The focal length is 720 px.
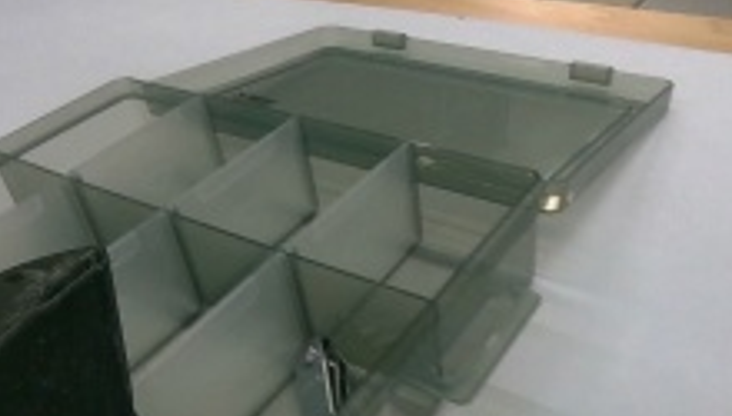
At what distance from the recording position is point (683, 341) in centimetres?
20.9

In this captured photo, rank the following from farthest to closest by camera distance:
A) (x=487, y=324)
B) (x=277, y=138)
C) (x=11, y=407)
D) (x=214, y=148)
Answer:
(x=214, y=148) > (x=277, y=138) > (x=487, y=324) > (x=11, y=407)

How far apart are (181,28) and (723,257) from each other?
0.352 m

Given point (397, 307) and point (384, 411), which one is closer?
point (384, 411)

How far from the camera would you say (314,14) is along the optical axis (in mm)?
456

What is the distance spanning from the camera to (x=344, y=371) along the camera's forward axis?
0.213m

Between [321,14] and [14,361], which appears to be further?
[321,14]

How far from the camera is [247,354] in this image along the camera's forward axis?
0.648ft

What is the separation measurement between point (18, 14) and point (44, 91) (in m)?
0.159

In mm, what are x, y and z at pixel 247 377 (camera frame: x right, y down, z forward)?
(-32, 47, 199)

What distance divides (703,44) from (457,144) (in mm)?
202

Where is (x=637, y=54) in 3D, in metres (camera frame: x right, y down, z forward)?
(0.141, -0.079, 0.373)

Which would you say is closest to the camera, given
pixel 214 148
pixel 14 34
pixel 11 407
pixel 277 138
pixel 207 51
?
pixel 11 407

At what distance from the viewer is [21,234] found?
0.245 m

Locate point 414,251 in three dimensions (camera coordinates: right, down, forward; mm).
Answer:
(18, 16, 259)

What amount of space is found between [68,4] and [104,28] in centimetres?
7.2

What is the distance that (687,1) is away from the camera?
2175 mm

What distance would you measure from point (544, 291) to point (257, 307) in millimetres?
97

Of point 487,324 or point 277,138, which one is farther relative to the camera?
point 277,138

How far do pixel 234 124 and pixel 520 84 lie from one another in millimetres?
137

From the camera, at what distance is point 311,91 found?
0.361 meters

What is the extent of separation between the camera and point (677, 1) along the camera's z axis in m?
2.170

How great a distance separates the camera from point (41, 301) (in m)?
0.075
